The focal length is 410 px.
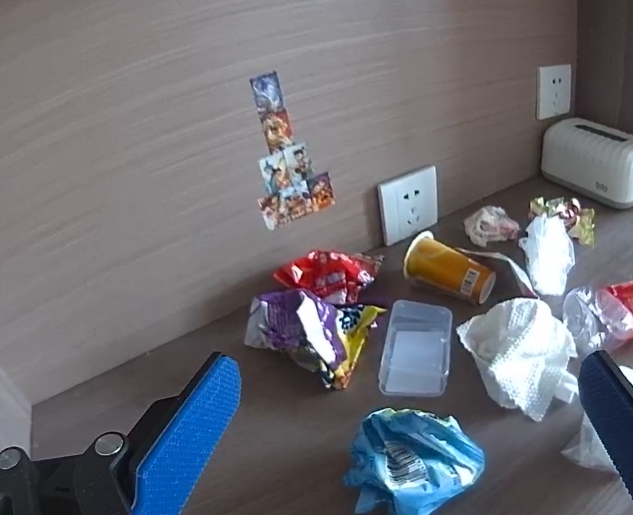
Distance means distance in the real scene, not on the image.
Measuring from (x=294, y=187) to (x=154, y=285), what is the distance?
186mm

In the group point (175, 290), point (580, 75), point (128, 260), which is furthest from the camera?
point (580, 75)

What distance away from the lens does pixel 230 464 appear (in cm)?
31.4

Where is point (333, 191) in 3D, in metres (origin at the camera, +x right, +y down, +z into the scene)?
(0.019, -0.074, 0.467)

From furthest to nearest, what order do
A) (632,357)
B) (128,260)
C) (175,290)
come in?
(175,290) > (128,260) > (632,357)

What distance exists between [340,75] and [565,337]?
344mm

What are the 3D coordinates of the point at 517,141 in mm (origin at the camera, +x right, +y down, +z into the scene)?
(298, -177, 555)

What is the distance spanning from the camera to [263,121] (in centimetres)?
39.6

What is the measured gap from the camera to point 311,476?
29.2 centimetres

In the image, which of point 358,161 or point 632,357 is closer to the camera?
point 632,357

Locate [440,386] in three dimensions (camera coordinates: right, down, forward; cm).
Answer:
(10.4, 11.2, 33.4)

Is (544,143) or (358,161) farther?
(544,143)

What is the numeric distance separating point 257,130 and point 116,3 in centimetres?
19.4

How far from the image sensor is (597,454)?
215 mm

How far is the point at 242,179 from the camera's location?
41.6cm

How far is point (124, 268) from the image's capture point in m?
0.400

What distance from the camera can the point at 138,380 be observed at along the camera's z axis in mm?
418

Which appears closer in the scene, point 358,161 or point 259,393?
point 259,393

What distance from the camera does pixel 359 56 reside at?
1.318 ft

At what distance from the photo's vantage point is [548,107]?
1.784 ft

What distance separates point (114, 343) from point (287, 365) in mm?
208

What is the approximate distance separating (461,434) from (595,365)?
0.171 metres

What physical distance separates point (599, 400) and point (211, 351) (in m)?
0.403
